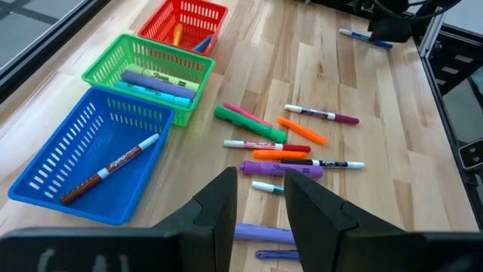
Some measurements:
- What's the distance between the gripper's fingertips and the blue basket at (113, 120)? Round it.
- 12 inches
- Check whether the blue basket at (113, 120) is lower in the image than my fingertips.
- no
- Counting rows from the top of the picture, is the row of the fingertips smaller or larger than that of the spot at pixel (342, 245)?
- smaller
